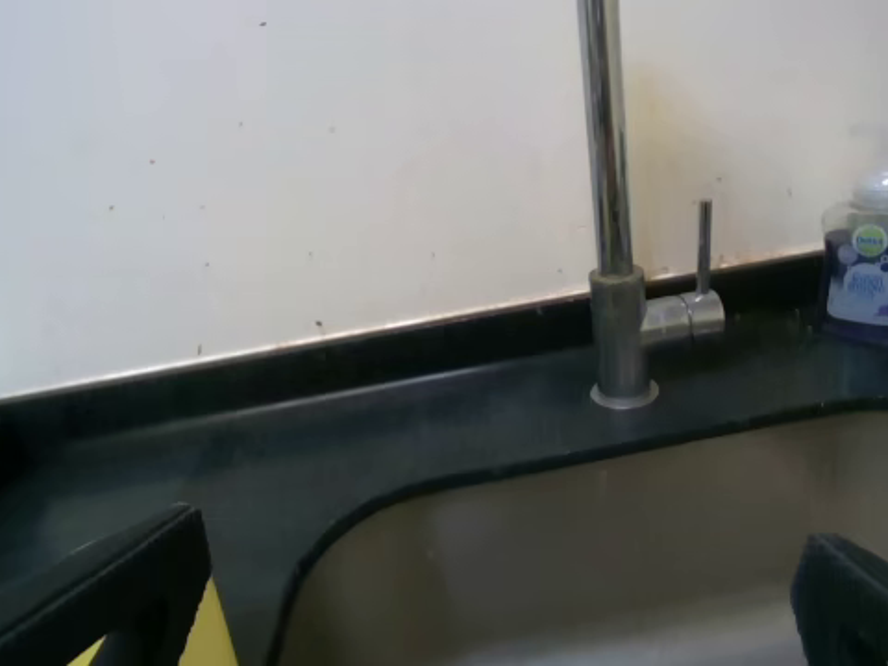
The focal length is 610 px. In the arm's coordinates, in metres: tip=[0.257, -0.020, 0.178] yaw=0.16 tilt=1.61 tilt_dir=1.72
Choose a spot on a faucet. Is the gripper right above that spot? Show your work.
Faucet: at (605, 185)
Where the gripper would land: below the image
Offset right in the image ≈ 0.060 m
Offset up in the image ≈ 0.330 m
Image right, in the arm's axes = (cos(yaw), sin(yaw)) = (cos(0.16), sin(0.16)) = (0.987, 0.159)
Image up, in the arm's axes = (-sin(yaw), cos(yaw)) = (-0.159, 0.987)
Move = offset right × image right + offset up × image up = 0.060 × (0.987, 0.159) + 0.330 × (-0.159, 0.987) = (0.007, 0.335) m
Goal = tip + move = (0.257, -0.020) + (0.007, 0.335) = (0.264, 0.315) m
Length of the move = √(0.007² + 0.335²) = 0.335 m
Lined up (within 0.02 m)? 0.335 ≥ 0.02, so no
